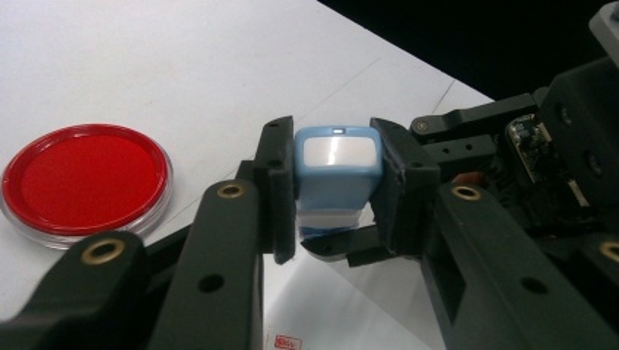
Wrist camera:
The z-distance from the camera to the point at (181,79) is 26.3 centimetres.
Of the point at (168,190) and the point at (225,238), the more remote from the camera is the point at (168,190).
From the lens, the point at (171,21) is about 31.5 centimetres away.
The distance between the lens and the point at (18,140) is 18.4 centimetres.
